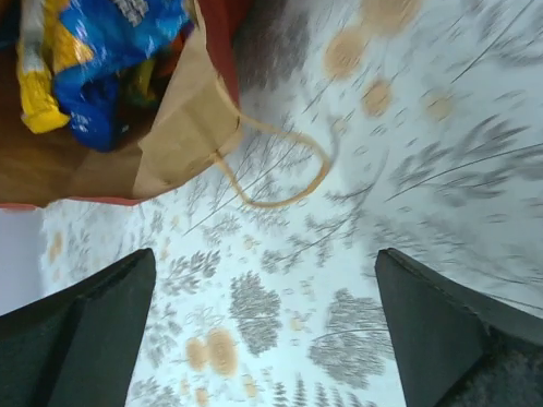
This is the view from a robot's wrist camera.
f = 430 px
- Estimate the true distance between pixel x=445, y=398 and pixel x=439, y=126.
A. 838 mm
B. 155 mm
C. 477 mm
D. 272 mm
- B
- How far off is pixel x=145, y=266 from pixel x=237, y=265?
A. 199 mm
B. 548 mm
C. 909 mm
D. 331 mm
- A
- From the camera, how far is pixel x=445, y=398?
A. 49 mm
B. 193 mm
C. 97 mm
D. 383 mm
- C
